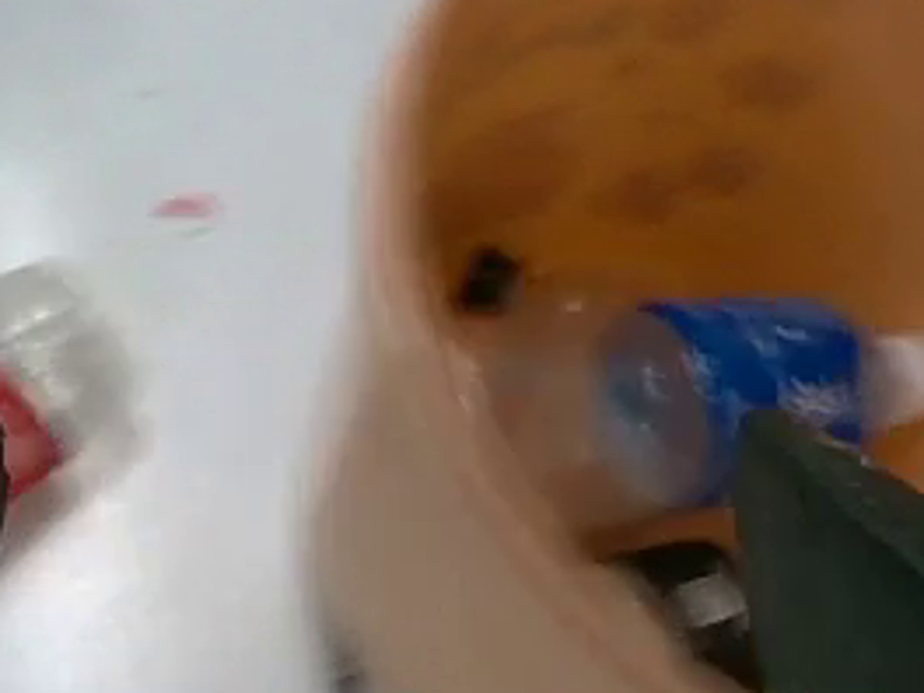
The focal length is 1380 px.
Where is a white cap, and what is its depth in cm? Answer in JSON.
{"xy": [911, 372], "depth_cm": 42.7}
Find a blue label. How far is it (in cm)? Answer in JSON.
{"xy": [761, 355], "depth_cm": 40.0}
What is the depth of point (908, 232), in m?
0.420
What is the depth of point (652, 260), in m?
0.499
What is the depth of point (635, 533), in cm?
41.2
